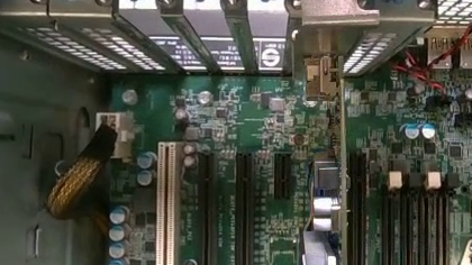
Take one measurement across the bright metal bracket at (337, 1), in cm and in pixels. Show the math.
Real size ~ 2.0 cm
Endpoints: (301, 1), (365, 1)
Apparent size = 365 - 301 = 64 px
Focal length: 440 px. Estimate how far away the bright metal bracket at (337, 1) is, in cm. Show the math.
Depth = focal length * real size / apparent size = 440 * 2.0 / 64 = 13.8 cm
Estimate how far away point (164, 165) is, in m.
0.234
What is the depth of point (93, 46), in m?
0.178
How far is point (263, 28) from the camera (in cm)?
16.3
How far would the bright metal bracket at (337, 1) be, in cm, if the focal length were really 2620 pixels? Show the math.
Depth = focal length * real size / apparent size = 2620 * 2.0 / 64 = 81.9 cm
